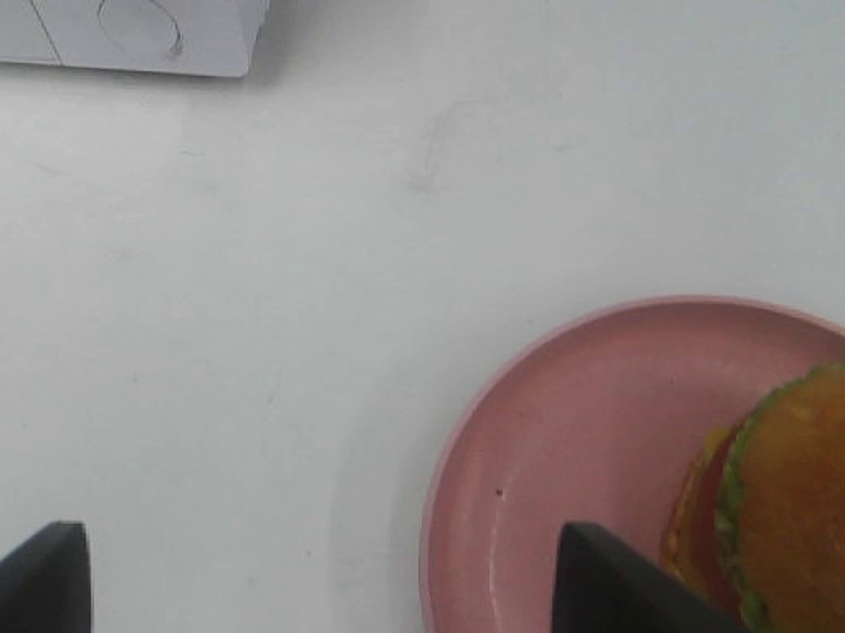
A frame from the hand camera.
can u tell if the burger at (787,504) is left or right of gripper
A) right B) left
A
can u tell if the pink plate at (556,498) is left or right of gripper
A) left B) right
B
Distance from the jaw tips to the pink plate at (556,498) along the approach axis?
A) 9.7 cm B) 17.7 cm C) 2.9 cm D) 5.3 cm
B
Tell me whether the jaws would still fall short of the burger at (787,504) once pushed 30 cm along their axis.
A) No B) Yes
A
